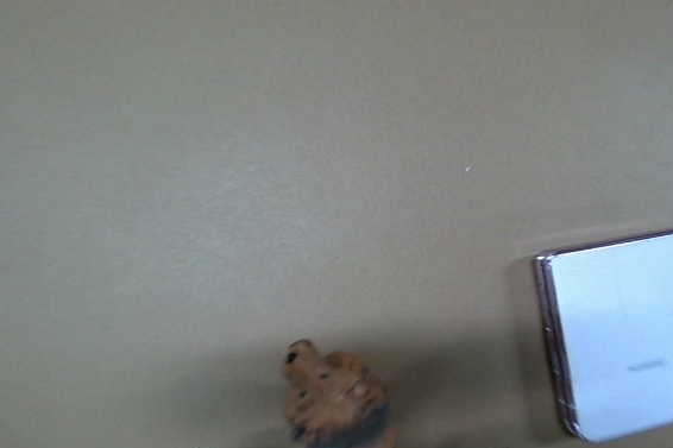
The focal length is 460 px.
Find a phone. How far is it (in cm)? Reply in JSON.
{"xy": [624, 305], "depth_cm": 20.8}
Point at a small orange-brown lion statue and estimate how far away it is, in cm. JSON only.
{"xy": [337, 404], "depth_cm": 15.1}
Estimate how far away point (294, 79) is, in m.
0.20
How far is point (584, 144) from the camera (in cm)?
21.2
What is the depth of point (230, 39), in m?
0.19
